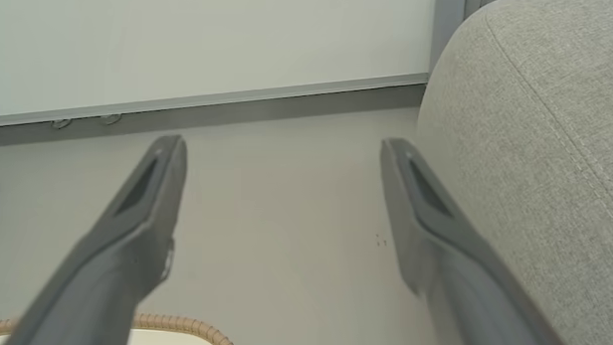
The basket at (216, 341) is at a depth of 404 mm.
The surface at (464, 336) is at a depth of 72 mm.
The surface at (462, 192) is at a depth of 372 mm.
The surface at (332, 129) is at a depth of 794 mm.
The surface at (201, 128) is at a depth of 819 mm.
